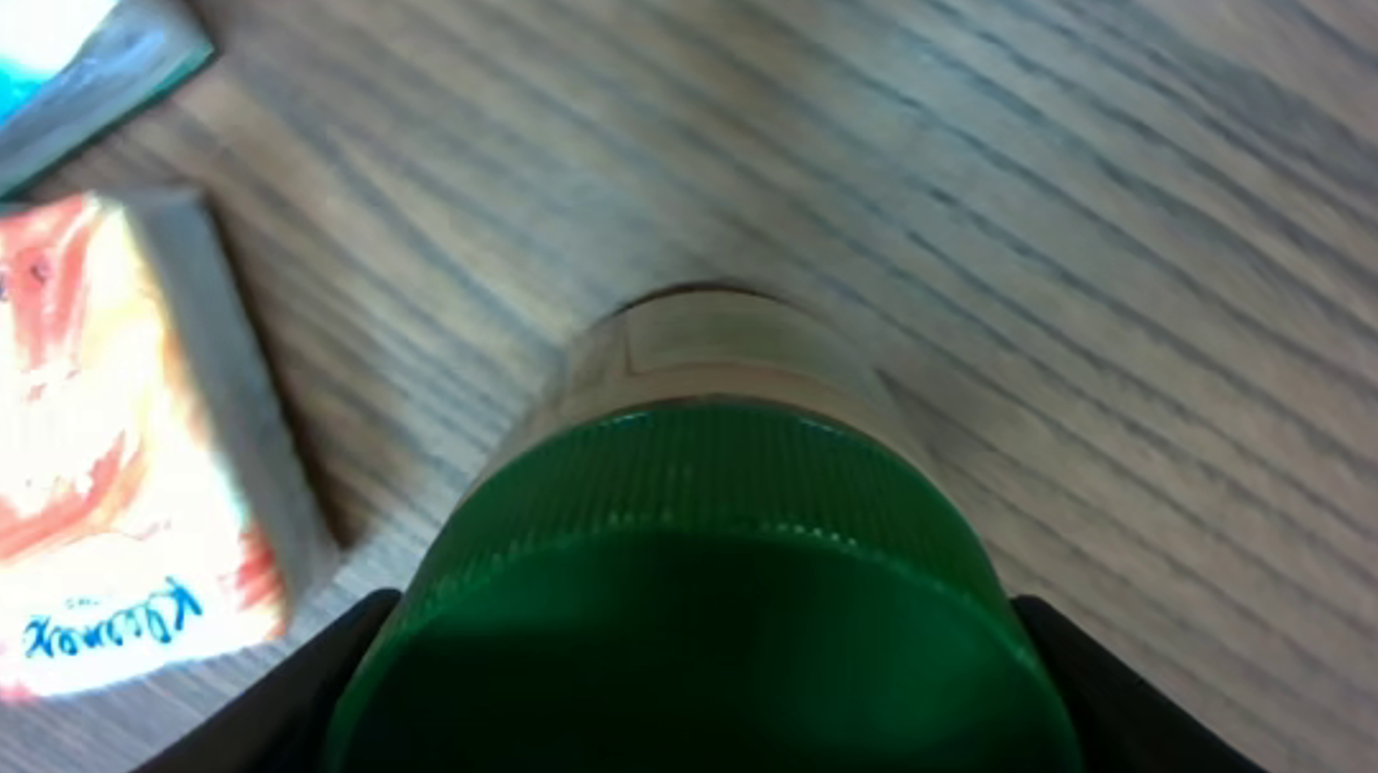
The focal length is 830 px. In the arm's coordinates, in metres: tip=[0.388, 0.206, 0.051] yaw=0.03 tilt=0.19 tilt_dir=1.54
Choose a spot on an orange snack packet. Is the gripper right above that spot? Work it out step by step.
Orange snack packet: at (118, 519)
Going straight down, the gripper lands at: (725, 452)
Offset right in the image ≈ -0.093 m
Offset up in the image ≈ -0.001 m
Image right, in the arm's axes = (cos(yaw), sin(yaw)) = (cos(0.03), sin(0.03)) = (1.000, 0.030)
Image up, in the arm's axes = (-sin(yaw), cos(yaw)) = (-0.030, 1.000)
Move = offset right × image right + offset up × image up = -0.093 × (1.000, 0.030) + (-0.001) × (-0.030, 1.000) = (-0.093, -0.004) m
New position = tip + move = (0.388, 0.206) + (-0.093, -0.004) = (0.295, 0.202) m
Length of the move = √((-0.093)² + (-0.004)²) = 0.093 m
Lined up (within 0.02 m)? 0.093 ≥ 0.02, so no
